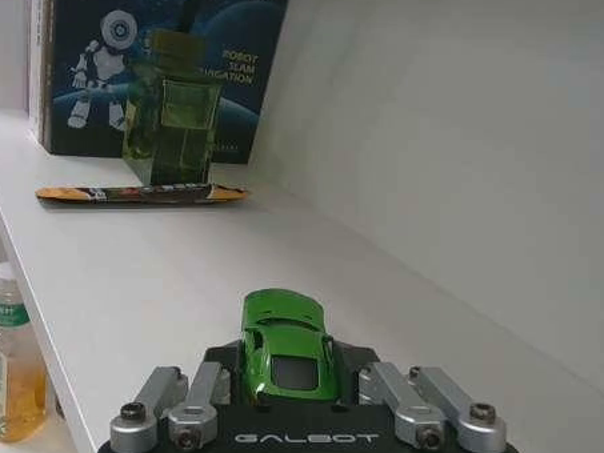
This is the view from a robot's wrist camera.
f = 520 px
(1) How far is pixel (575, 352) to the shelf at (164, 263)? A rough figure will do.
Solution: Approx. 9 inches.
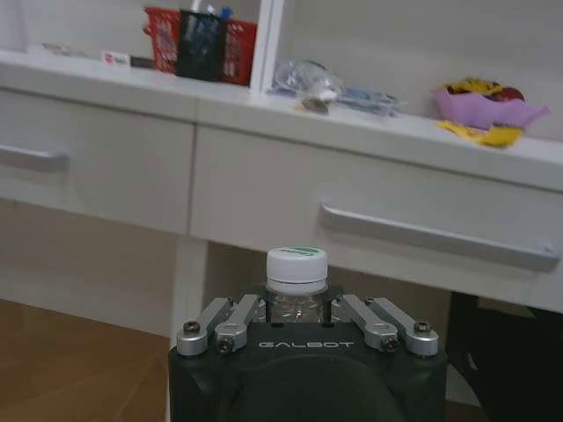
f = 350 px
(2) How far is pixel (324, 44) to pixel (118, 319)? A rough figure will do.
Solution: Approx. 39 inches.
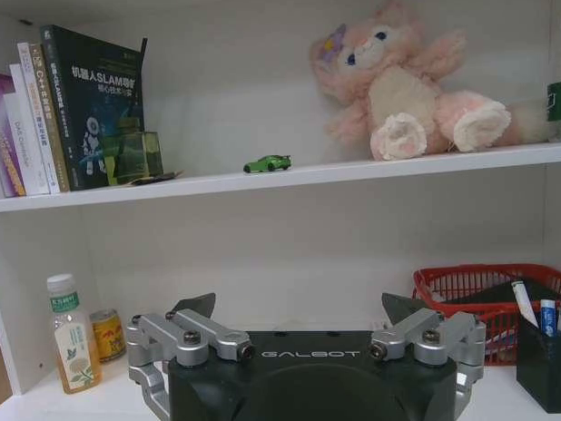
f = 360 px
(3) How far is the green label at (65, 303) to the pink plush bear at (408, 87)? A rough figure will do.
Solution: Approx. 26 inches.
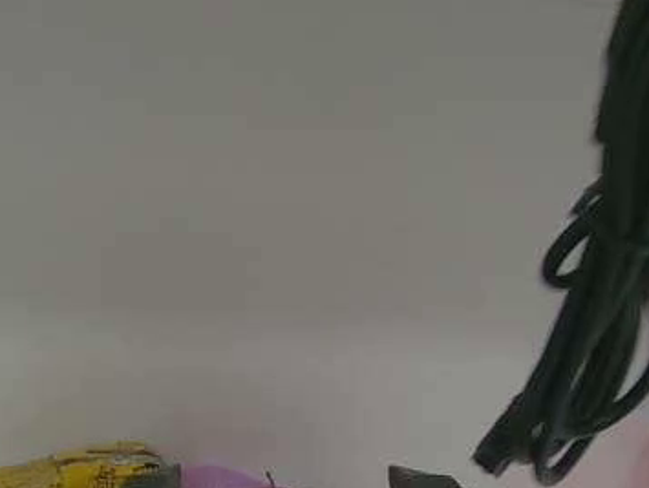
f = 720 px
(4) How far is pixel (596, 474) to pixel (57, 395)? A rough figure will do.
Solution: Approx. 15 inches.
